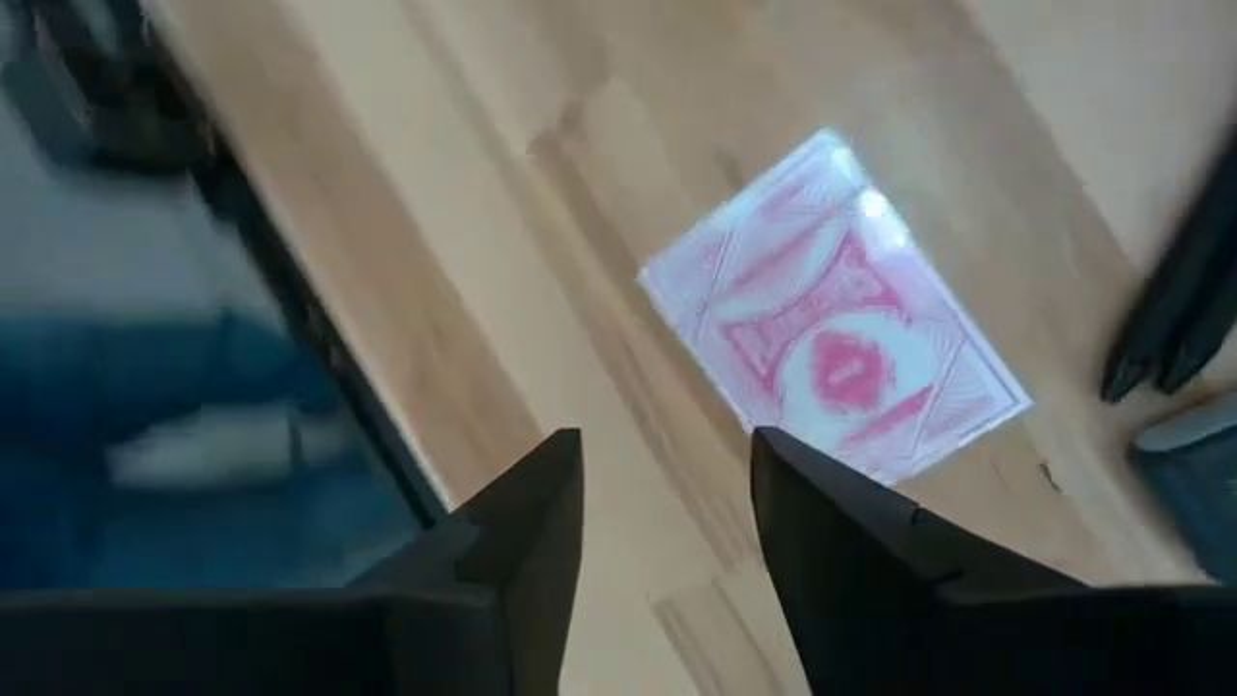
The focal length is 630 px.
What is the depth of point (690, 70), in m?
0.191
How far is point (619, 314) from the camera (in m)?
0.209
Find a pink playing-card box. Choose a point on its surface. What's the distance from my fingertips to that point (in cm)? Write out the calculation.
Where the fingertips would meet: at (675, 457), depth ≈ 10.9 cm
Pink playing-card box: at (835, 308), depth ≈ 17.1 cm
Ahead = object depth − fingertip depth = 17.1 − 10.9 = 6.2 cm
Right of the fingertips ≈ 5.0 cm
Down from the fingertips ≈ -3.0 cm
Distance = √(ahead² + right² + down²) = √(6.2² + 5.0² + (-3.0)²) = 8.5 cm
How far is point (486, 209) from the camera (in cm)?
21.7
